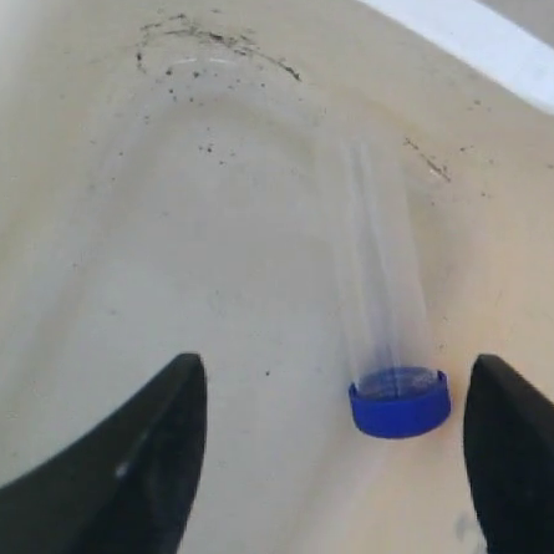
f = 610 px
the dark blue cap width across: 3.3 cm
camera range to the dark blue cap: 20.2 cm
